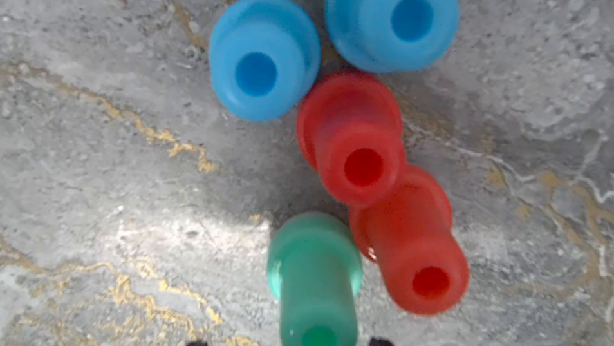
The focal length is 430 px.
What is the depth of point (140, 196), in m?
0.125
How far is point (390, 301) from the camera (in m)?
0.133
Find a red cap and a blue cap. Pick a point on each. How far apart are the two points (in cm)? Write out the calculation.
Red cap: pixel (347, 127), depth ≈ 8.5 cm
Blue cap: pixel (390, 2), depth ≈ 7.5 cm
Difference in the image plane ≈ 2.1 cm
Depth difference = 8.5 - 7.5 = 1.0 cm
Distance = sqrt(difference in the image plane^2 + depth difference^2) = sqrt(2.1^2 + 1.0^2) = 2.3 cm
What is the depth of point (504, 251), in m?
0.128
